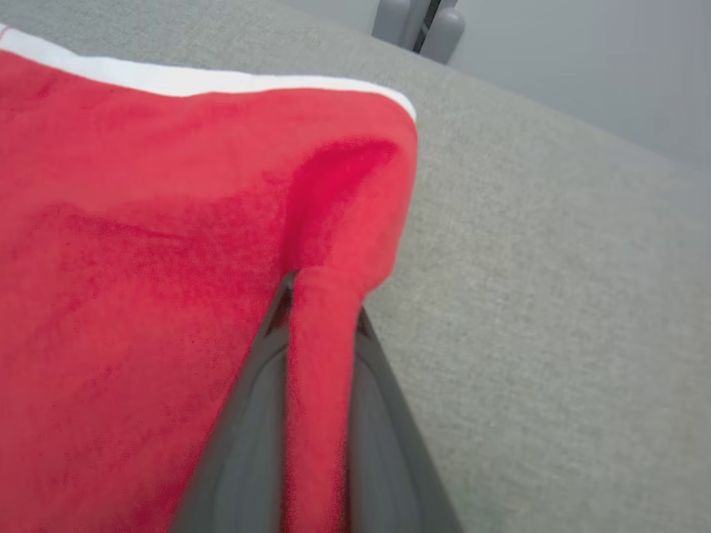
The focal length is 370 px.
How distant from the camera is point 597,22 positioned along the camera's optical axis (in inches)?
15.81

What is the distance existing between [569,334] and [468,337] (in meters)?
0.05

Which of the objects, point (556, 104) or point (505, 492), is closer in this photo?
point (505, 492)

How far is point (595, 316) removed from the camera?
0.559 ft

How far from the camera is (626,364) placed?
0.16 meters

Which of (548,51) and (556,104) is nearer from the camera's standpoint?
(548,51)

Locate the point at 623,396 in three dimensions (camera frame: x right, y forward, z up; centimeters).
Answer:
(11.0, 15.8, -5.4)

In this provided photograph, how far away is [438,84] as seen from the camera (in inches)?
8.68

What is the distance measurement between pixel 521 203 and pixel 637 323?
7.4 centimetres

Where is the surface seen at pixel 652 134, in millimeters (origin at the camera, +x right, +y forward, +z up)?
(379, 487, 170)

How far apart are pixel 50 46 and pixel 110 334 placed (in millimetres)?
160

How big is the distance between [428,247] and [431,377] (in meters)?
0.06

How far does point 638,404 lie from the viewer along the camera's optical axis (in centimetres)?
15.8

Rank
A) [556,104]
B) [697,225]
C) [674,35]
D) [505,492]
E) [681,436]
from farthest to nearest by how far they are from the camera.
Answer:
[556,104] > [674,35] > [697,225] > [681,436] > [505,492]

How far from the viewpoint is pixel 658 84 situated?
0.43m

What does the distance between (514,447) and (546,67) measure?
1.576ft

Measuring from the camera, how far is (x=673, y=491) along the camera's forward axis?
0.15 m

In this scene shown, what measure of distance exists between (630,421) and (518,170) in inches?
4.91

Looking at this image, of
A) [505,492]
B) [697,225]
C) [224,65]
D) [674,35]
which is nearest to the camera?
[505,492]

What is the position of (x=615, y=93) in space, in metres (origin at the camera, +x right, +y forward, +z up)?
(0.314, 0.460, 0.210)

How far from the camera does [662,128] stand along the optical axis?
1.562 feet

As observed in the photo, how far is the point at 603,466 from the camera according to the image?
5.68 inches

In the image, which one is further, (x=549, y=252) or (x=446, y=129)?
(x=446, y=129)
